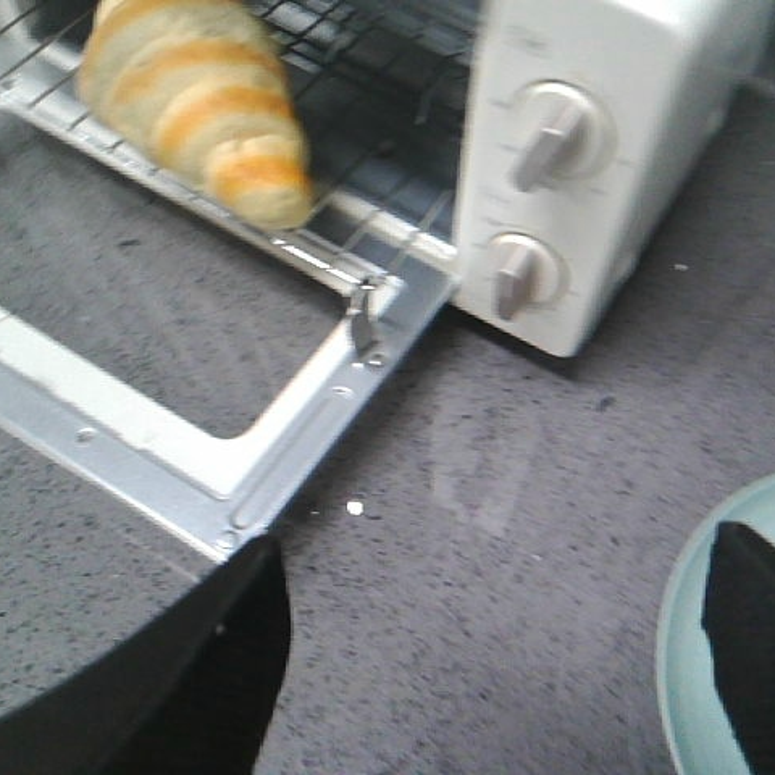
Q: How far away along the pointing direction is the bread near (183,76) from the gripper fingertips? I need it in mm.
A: Roughly 241 mm ahead of the tips.
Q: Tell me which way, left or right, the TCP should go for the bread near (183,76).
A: Left, as far as I can tell.
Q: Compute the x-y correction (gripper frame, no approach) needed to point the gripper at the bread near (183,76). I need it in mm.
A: You'd move 126 mm left and 69 mm up.
